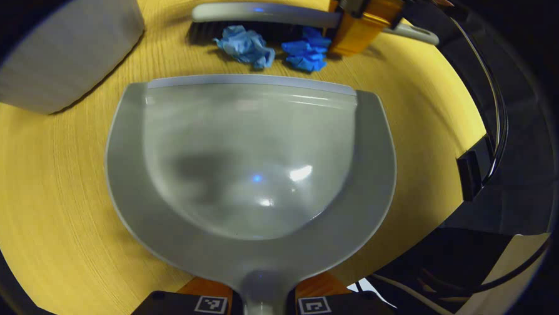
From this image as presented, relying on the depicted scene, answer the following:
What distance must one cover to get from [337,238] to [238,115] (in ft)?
0.43

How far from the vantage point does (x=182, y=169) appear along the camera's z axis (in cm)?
14.1

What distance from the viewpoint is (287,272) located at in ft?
0.33

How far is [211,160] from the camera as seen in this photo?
0.482ft

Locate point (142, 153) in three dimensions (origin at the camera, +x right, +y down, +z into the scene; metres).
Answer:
(-0.110, -0.008, 0.133)

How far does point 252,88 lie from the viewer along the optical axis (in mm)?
159

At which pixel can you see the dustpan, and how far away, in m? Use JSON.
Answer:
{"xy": [251, 161], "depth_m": 0.153}

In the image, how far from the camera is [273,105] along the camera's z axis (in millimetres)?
162

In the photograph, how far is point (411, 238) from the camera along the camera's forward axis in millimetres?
200

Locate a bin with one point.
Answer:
(63,48)

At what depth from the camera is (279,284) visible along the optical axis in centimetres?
9.3

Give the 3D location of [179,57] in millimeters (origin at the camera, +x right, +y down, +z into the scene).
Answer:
(-107, -132, 175)

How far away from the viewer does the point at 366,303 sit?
0.191 ft

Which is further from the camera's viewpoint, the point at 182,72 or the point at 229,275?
the point at 182,72

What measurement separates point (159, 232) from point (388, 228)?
9.00 inches

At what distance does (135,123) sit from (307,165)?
0.15 m

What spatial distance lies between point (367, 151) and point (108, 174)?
0.665 feet
